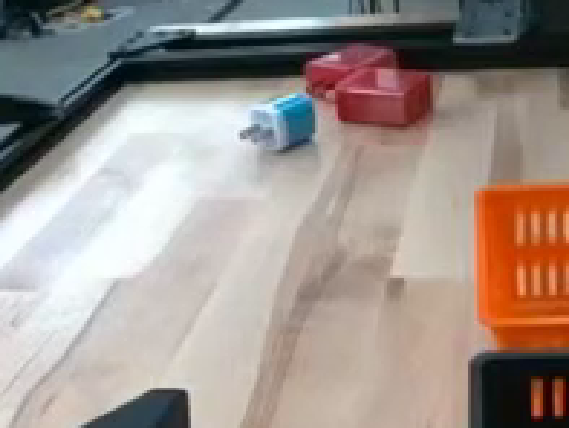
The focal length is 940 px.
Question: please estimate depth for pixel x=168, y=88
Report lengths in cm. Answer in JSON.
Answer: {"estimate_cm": 79.1}

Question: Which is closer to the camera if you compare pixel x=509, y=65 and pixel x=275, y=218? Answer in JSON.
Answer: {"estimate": "pixel x=275, y=218"}

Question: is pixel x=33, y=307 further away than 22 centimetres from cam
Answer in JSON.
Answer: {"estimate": true}

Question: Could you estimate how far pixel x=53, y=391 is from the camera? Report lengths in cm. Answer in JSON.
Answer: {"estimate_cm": 41.9}

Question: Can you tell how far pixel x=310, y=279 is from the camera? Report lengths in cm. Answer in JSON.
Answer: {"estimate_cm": 47.7}

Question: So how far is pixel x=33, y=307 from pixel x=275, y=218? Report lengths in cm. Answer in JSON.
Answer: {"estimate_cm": 14.4}

